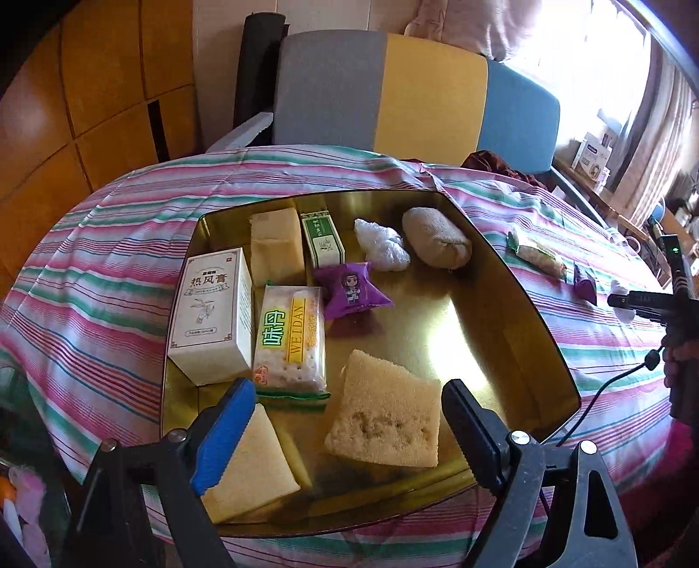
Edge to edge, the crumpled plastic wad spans 0.040 m.
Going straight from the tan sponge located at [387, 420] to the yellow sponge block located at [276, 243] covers 0.156 m.
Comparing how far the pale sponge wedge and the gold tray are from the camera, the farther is the gold tray.
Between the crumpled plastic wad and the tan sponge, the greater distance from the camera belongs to the crumpled plastic wad.
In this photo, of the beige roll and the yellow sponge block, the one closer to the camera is the yellow sponge block.
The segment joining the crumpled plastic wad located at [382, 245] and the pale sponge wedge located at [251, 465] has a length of 0.214 m.
